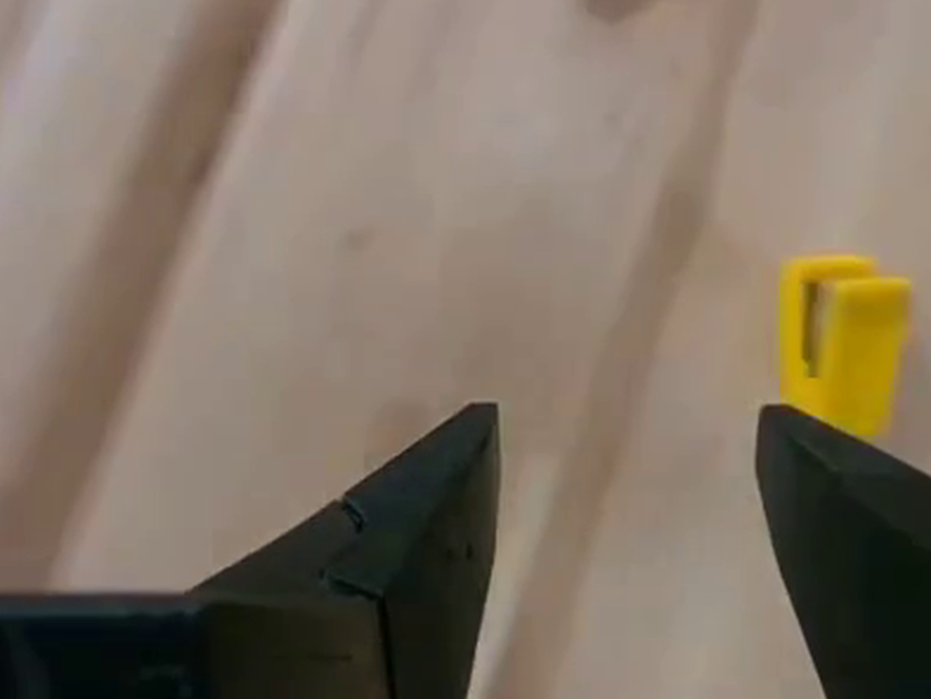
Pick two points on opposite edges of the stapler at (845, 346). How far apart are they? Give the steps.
True size ≈ 2.4 cm
Edges: (781, 343), (901, 350)
Apparent size = √((901 - 781)² + (350 - 343)²) = 120 px
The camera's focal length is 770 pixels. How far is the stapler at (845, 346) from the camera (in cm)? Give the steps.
Distance from the camera = focal length × true size / apparent size = 770 × 2.4 / 120 = 15.4 cm
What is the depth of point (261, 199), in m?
0.156
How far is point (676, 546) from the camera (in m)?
0.167
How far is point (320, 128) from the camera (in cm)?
15.8
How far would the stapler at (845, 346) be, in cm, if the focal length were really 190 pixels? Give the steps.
Distance from the camera = focal length × true size / apparent size = 190 × 2.4 / 120 = 3.8 cm
